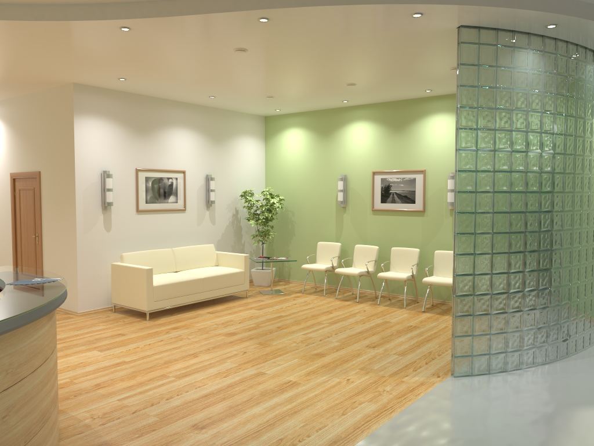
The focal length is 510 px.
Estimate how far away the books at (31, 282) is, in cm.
377.8
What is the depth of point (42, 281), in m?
3.812
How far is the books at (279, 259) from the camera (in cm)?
919.8
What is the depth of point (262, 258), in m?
9.204
